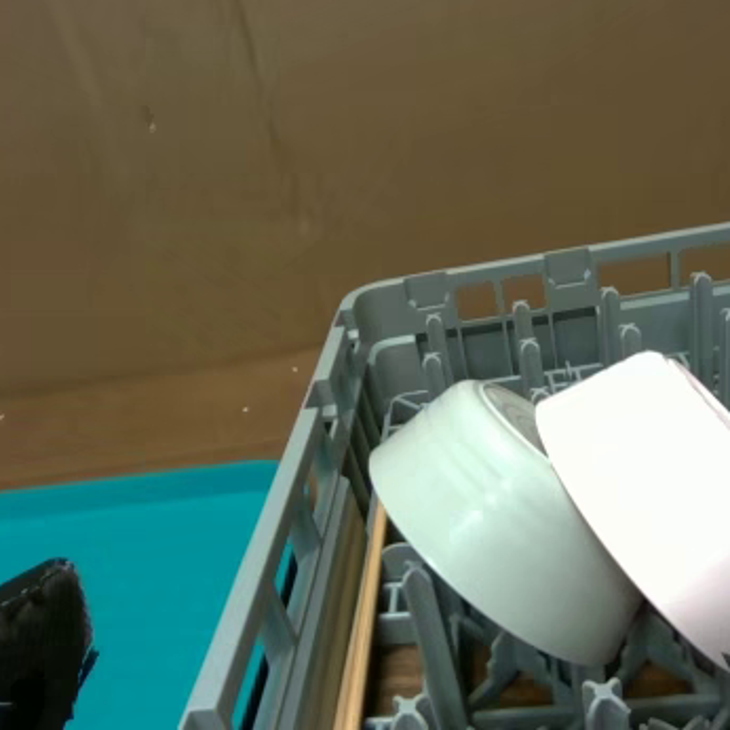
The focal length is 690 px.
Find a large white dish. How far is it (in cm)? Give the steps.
Position in the image: (484, 515)
Edges: (430, 406), (574, 662)
Span in the image = sqrt((574 - 430)^2 + (662 - 406)^2) = 294 px
Actual span ≈ 10.0 cm
Distance = focal length * actual span / span in the image = 690 * 10.0 / 294 = 23.5 cm
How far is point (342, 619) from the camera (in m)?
0.293
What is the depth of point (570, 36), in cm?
51.9
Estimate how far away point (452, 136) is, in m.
0.557
